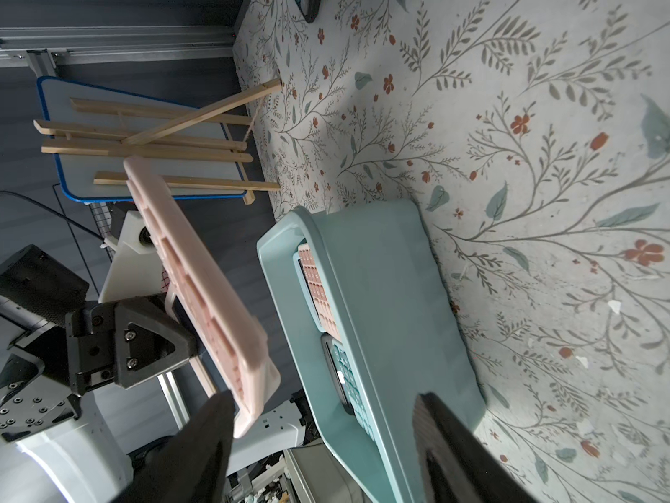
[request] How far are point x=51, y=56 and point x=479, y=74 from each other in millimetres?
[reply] Estimated: 750 millimeters.
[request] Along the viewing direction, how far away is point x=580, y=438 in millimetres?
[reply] I'd estimate 246 millimeters.
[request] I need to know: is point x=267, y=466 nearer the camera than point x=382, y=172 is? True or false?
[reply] false
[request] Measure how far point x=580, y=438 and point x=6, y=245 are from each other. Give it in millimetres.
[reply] Roughly 904 millimeters.
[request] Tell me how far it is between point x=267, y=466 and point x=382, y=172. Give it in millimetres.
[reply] approx 519 millimeters
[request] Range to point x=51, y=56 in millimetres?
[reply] 514 millimeters, roughly.
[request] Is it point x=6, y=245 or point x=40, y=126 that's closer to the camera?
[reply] Point x=40, y=126 is nearer the lens.
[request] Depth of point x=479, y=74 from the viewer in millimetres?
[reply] Depth: 222 millimeters.
